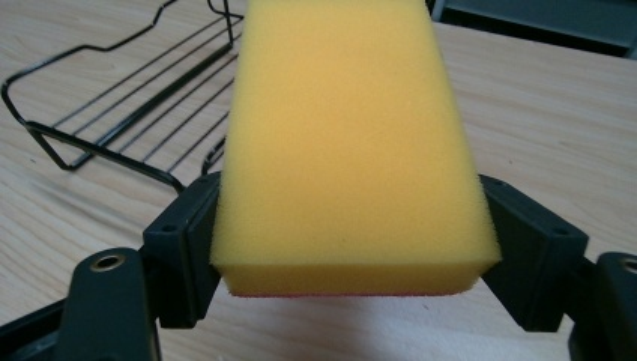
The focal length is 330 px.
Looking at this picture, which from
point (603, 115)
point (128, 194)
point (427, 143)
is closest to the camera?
point (427, 143)

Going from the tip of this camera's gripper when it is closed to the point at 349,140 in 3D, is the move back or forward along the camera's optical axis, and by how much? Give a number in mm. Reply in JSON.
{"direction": "back", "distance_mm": 31}

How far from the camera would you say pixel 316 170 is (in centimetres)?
7.8

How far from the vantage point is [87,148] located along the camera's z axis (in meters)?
0.168

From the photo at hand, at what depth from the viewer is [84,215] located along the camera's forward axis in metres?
0.195

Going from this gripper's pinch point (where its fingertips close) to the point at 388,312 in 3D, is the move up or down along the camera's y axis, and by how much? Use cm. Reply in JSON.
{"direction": "down", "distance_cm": 5.7}

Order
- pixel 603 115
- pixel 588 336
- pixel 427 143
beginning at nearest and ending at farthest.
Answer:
pixel 588 336 → pixel 427 143 → pixel 603 115

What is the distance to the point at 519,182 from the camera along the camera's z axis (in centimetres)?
21.9

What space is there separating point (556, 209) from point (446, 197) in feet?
0.584

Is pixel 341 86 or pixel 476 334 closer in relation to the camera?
pixel 341 86

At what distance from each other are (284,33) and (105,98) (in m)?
0.241

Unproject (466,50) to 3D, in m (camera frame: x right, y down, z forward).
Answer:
(0.156, -0.137, 0.338)

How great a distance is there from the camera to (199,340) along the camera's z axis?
0.497 ft

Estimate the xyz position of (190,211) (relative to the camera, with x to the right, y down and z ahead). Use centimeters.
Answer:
(-2.7, 0.6, 7.0)

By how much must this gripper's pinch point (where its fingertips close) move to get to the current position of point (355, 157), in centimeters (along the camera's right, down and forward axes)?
(0.0, -1.4, -3.3)

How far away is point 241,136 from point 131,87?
25.6 centimetres

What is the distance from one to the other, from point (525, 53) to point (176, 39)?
365mm

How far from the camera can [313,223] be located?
0.236 ft

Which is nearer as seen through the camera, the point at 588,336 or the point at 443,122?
the point at 588,336

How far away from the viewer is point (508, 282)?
0.240 ft

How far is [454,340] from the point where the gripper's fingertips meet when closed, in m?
0.097

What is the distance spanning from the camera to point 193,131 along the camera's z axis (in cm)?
24.6

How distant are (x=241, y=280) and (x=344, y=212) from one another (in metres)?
0.028

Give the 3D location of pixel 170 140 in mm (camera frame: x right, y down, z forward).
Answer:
(-108, -30, 240)

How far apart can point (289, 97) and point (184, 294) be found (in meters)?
0.054

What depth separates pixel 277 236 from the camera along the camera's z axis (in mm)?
70

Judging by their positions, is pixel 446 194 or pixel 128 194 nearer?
pixel 446 194
